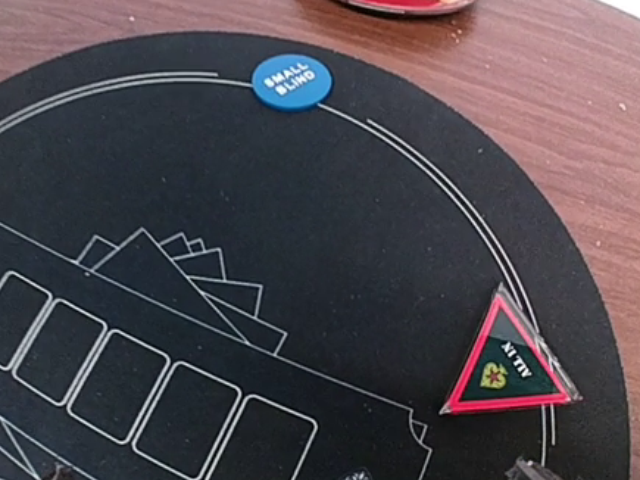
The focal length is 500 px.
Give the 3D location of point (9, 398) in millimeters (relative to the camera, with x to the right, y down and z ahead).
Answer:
(-145, 75, 195)

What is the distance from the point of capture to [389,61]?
321mm

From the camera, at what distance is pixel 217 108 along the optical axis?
287 millimetres

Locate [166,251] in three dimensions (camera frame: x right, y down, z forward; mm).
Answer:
(-75, 5, 239)

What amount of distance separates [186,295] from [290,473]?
95mm

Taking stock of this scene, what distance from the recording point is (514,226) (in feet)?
0.845

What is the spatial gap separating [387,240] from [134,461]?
158 millimetres

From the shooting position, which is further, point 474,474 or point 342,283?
point 342,283

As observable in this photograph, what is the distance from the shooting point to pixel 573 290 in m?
0.240

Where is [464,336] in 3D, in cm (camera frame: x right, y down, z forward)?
(6.8, 4.5, 22.6)

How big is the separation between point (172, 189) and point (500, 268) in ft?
0.578

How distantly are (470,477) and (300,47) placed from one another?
10.78 inches

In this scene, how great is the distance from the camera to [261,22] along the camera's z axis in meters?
0.335

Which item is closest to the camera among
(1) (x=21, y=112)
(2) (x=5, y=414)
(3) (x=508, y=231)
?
(2) (x=5, y=414)

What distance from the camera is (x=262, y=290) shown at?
231 millimetres

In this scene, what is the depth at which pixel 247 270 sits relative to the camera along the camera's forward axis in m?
0.236

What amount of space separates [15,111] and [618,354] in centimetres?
39.0

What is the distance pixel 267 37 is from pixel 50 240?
195 mm

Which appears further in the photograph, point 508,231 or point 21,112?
point 21,112

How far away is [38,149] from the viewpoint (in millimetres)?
266

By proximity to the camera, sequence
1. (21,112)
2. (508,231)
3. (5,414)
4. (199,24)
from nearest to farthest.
(5,414), (508,231), (21,112), (199,24)

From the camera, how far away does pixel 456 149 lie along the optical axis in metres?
0.281

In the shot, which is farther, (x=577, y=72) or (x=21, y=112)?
(x=577, y=72)
